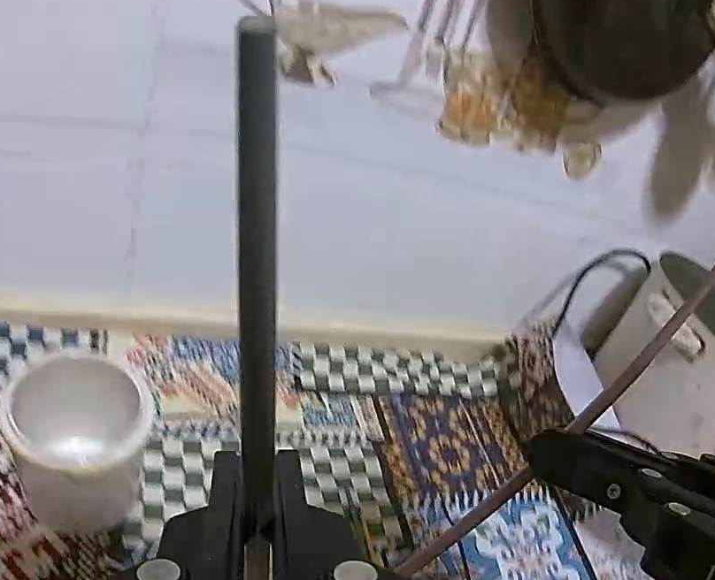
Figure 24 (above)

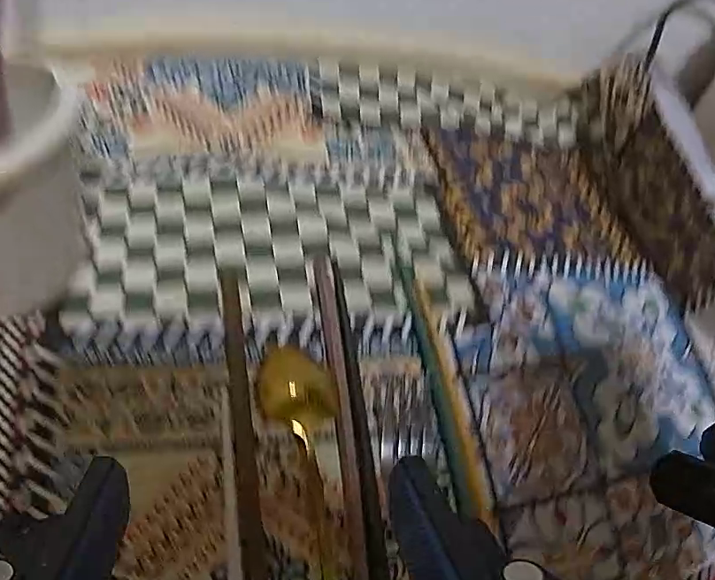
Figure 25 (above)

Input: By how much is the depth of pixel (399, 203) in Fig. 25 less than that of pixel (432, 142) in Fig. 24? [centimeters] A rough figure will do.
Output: 11
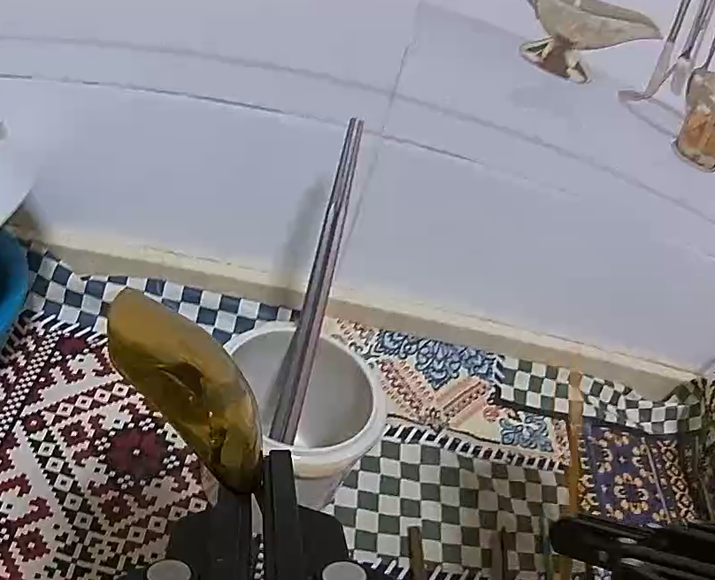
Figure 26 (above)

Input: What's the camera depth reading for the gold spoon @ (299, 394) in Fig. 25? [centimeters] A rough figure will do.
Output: 23
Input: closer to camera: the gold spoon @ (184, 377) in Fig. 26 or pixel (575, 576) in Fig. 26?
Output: gold spoon @ (184, 377) in Fig. 26
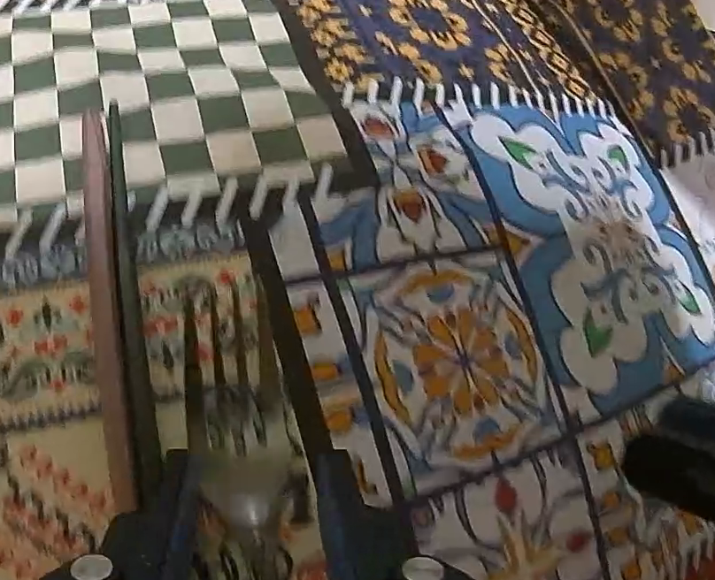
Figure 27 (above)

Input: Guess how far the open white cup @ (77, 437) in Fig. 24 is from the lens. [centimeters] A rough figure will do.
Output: 31
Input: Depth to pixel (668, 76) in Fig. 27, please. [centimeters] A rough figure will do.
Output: 24
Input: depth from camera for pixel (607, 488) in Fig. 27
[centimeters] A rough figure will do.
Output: 16
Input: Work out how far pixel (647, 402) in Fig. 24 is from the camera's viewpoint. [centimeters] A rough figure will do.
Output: 50
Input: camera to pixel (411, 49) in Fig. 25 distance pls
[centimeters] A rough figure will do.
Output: 37
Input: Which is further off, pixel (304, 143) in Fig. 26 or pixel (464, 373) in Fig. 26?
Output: pixel (464, 373) in Fig. 26
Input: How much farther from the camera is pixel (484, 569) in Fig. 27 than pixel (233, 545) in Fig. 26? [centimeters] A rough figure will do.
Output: 5
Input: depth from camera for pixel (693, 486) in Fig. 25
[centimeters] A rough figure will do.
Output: 15
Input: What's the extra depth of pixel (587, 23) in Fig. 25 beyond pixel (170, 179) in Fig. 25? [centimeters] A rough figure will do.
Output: 11
